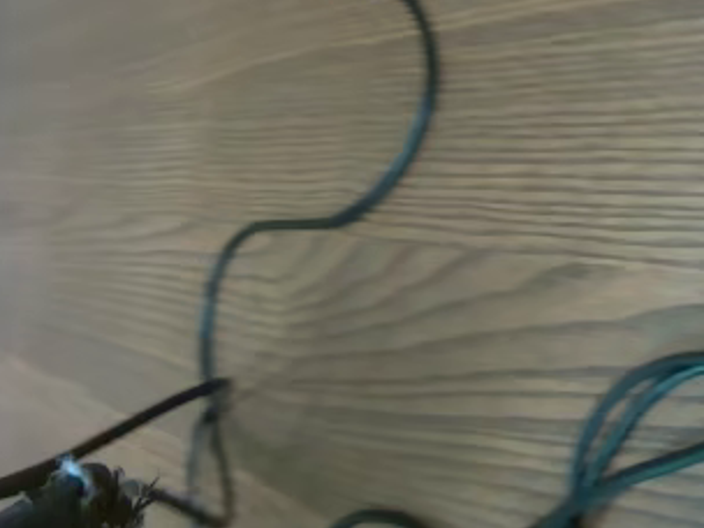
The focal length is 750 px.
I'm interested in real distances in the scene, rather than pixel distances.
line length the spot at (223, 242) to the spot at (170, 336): 73mm
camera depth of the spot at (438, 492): 295mm
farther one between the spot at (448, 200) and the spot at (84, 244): The spot at (84, 244)
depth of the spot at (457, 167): 299mm
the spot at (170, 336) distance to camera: 460mm
